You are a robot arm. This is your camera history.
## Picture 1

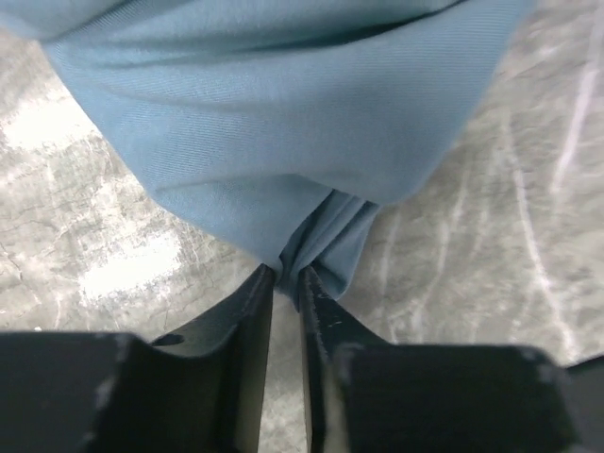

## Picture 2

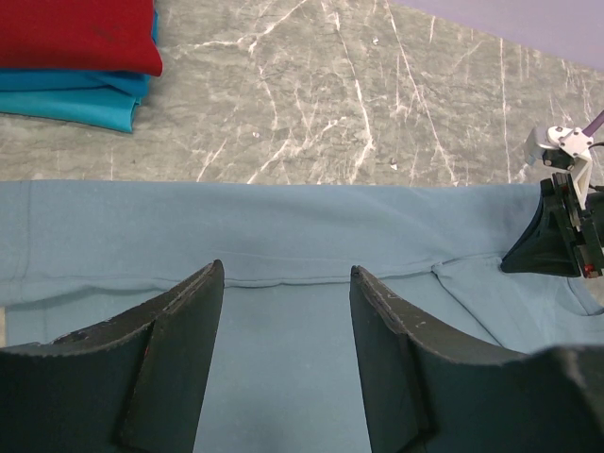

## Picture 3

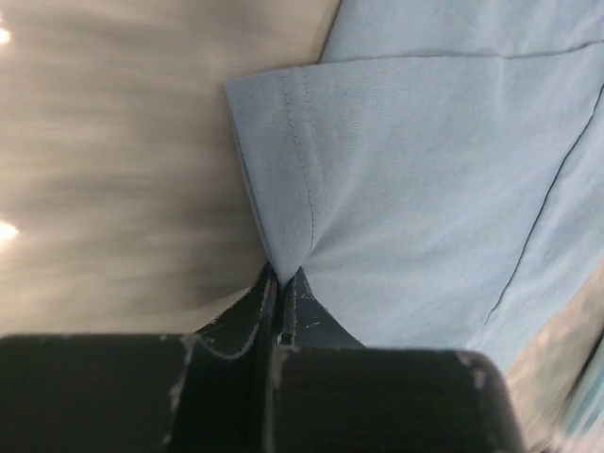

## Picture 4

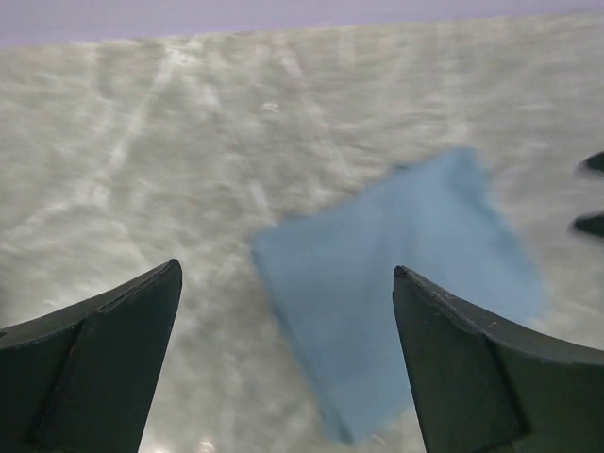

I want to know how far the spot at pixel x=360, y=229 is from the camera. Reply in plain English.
396 mm or so.
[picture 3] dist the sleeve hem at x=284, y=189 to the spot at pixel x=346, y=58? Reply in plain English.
roughly 49 mm
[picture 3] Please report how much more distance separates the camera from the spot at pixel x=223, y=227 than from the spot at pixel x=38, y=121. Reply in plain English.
The spot at pixel x=223, y=227 sits 38 mm further back.
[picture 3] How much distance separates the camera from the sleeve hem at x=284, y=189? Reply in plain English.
Estimated at 133 mm.
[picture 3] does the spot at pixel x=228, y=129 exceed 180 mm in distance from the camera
no
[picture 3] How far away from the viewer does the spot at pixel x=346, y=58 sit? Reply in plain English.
That's 124 mm.
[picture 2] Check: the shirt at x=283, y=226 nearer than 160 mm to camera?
no
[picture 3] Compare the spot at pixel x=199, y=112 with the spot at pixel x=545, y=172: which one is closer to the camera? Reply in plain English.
The spot at pixel x=199, y=112 is closer.
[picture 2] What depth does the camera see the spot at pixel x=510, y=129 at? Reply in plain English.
Around 573 mm.
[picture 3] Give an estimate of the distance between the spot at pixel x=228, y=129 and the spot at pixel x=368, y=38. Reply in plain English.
It comes to 57 mm.
